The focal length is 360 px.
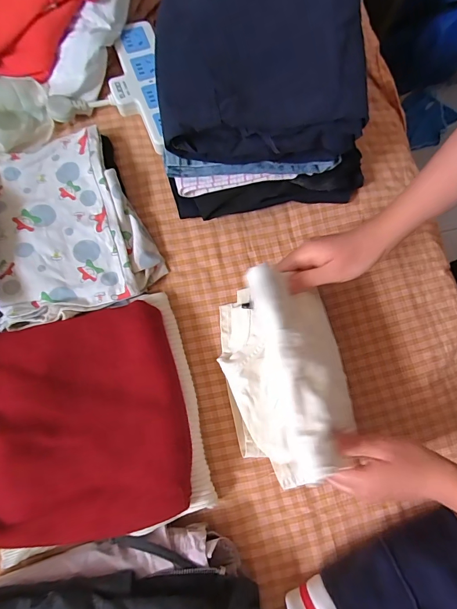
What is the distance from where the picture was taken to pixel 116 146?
51.7 cm

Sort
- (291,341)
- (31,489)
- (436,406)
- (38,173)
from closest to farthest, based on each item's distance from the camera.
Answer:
(291,341) < (31,489) < (436,406) < (38,173)

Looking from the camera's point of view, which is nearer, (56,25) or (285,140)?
(285,140)

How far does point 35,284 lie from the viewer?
17.39 inches

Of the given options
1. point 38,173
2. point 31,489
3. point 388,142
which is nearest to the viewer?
point 31,489

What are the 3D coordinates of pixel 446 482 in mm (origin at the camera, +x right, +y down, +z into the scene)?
(195, 160, 300)

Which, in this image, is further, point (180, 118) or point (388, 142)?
point (388, 142)

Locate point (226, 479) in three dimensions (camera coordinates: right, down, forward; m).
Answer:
(-0.001, 0.208, 0.415)

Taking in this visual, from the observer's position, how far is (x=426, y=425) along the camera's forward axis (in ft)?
1.377

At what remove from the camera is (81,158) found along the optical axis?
479mm

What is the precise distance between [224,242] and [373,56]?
0.388 metres

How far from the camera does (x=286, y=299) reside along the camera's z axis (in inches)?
13.40

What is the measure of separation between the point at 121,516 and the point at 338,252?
33.5 cm

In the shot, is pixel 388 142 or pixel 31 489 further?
pixel 388 142

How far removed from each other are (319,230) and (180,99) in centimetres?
24.0

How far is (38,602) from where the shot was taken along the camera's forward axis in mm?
330

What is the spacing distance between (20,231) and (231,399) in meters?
0.327

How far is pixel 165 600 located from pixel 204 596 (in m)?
0.037

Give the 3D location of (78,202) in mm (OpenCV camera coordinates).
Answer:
(-185, -124, 468)

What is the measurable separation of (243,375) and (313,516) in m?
0.187

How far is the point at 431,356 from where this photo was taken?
17.44 inches

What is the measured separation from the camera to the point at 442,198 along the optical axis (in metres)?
0.332

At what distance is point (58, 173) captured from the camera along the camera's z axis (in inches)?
18.92
